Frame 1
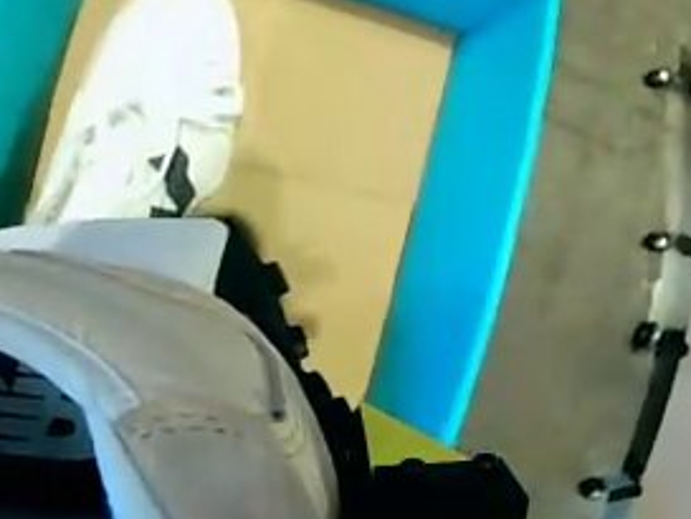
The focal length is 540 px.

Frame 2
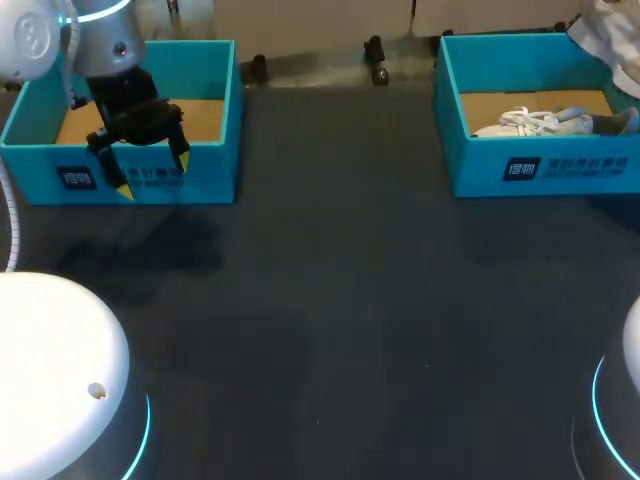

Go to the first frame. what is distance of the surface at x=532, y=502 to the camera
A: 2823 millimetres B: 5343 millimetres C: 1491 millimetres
C
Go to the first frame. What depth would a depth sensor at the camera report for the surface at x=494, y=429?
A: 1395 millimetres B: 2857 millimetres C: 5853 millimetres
A
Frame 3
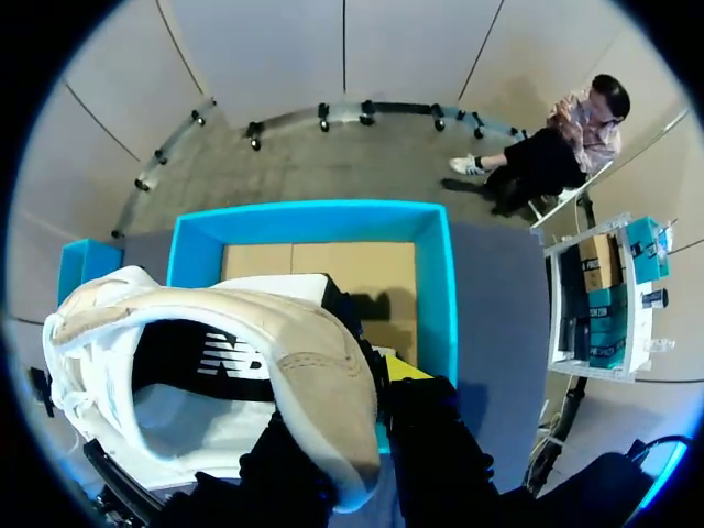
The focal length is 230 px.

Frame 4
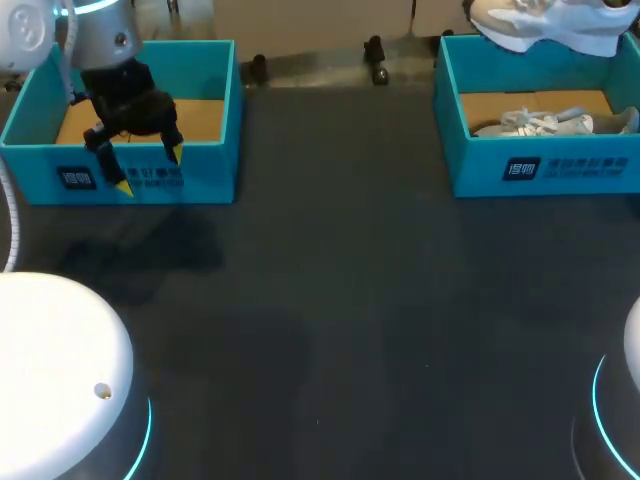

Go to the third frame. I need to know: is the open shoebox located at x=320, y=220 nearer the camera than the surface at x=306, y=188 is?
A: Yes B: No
A
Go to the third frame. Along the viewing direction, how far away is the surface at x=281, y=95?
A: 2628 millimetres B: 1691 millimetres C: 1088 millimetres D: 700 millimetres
C
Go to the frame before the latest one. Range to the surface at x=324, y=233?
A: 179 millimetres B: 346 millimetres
B
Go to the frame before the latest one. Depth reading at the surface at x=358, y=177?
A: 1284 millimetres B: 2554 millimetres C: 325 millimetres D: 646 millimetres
A
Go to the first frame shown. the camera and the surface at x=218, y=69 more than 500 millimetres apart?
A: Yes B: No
B
